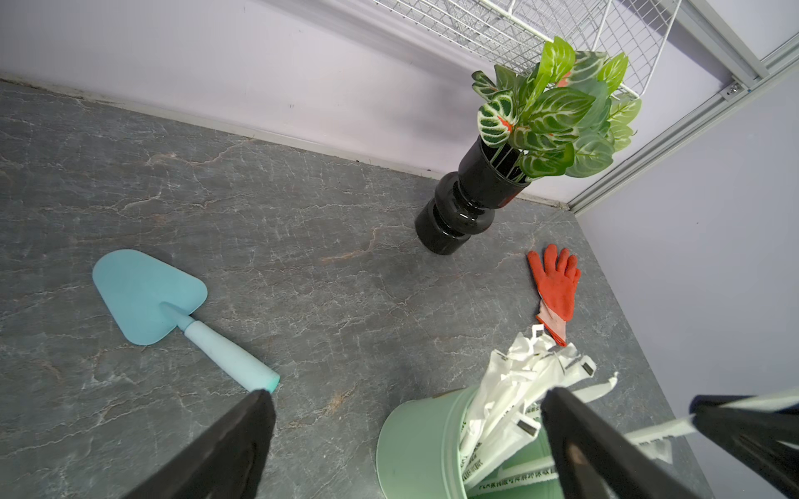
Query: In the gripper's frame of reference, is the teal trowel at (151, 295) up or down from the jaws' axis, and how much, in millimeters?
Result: down by 80
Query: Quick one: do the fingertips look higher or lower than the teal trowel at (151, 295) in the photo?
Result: lower
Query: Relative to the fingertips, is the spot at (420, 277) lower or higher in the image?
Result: higher
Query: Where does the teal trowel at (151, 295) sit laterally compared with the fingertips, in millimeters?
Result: left by 252
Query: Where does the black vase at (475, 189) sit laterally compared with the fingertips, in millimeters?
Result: right by 96
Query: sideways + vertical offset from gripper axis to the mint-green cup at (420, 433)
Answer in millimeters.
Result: right by 15, down by 159
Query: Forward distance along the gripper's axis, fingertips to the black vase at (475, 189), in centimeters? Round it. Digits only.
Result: 30
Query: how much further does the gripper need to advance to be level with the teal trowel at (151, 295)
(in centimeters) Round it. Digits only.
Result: 17
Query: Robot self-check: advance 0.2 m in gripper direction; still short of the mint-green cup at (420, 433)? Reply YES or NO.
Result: NO
